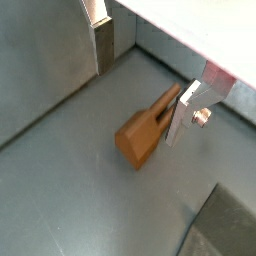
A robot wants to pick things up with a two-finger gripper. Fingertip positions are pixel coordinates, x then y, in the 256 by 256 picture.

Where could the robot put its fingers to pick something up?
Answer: [[117, 125], [160, 159]]

